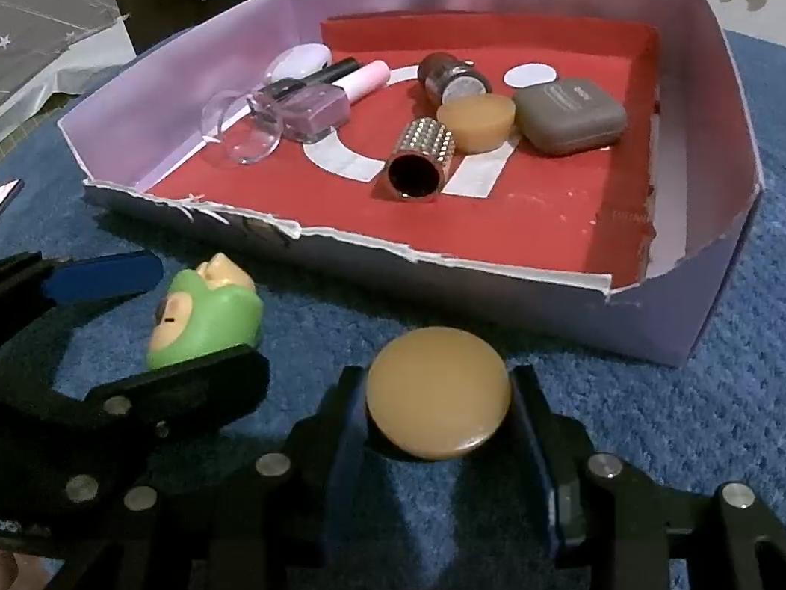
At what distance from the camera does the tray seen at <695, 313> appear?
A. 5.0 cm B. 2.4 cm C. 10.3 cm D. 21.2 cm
C. 10.3 cm
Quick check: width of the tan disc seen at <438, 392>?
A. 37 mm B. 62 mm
A. 37 mm
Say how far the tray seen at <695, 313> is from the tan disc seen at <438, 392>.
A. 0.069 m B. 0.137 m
A. 0.069 m
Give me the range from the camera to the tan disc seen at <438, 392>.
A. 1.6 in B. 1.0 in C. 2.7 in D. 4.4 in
D. 4.4 in
